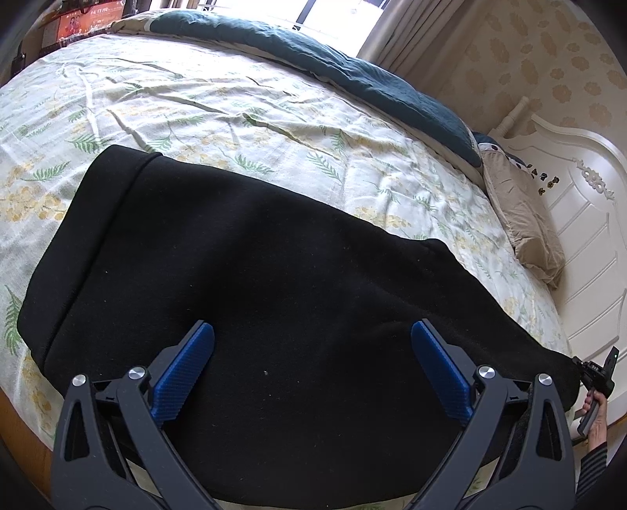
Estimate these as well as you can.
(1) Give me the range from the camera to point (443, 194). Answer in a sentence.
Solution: From where the picture was taken, point (443, 194) is about 0.431 m away.
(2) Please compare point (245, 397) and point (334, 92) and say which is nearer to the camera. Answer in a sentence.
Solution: In the depth comparison of point (245, 397) and point (334, 92), the closer one is point (245, 397).
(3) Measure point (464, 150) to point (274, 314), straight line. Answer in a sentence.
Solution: Point (464, 150) and point (274, 314) are 0.804 m apart.
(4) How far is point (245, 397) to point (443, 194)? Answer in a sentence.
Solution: The real-world distance between point (245, 397) and point (443, 194) is approximately 0.488 m.
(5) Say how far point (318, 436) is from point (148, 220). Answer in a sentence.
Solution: The direct distance between point (318, 436) and point (148, 220) works out to 0.136 m.
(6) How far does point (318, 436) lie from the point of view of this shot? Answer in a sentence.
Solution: Looking through the camera, point (318, 436) is about 0.088 m away.
